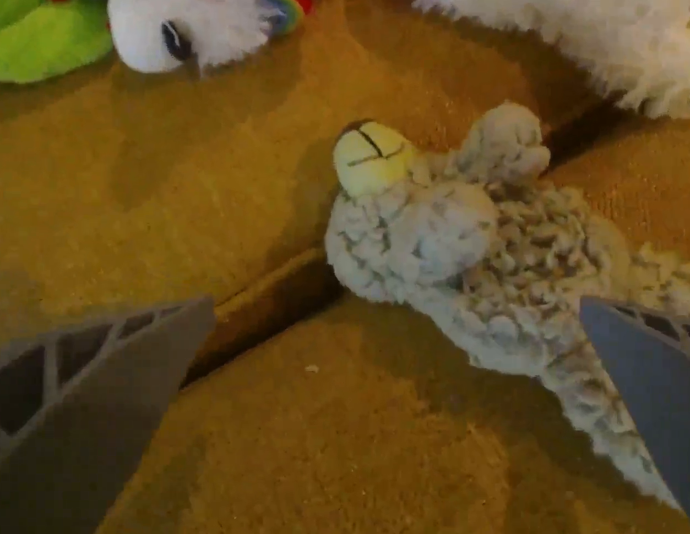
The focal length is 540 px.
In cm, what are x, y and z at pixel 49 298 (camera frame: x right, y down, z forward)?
(-10.6, 1.3, 19.5)

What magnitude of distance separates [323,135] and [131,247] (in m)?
0.081

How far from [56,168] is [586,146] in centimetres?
20.9

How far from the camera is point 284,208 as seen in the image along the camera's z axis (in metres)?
0.204

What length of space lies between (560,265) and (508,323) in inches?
0.77

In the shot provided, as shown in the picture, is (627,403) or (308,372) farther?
(308,372)

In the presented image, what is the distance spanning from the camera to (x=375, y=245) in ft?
0.504

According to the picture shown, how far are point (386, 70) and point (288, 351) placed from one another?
11.2 cm

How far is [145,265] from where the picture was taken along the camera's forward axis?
199 mm

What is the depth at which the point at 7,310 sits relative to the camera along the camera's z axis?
19.4 centimetres

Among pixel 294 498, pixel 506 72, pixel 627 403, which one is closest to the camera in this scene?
pixel 627 403

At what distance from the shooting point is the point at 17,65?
186 millimetres

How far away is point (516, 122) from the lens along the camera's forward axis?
13.8 centimetres

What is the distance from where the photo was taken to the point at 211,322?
0.377 feet

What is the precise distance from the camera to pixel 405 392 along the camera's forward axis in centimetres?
16.3

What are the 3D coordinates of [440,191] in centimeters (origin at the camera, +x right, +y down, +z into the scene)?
(2.3, -1.8, 12.9)

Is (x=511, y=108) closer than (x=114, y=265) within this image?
Yes

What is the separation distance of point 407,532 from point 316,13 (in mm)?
185

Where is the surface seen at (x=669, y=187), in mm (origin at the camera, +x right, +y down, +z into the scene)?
(112, -24, 170)

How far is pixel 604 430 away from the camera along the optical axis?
126 mm

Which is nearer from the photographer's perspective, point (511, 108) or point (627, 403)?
point (627, 403)

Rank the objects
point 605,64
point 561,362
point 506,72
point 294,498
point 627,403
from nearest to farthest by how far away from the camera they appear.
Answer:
1. point 627,403
2. point 561,362
3. point 294,498
4. point 605,64
5. point 506,72

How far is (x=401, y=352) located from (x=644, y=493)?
0.076 m
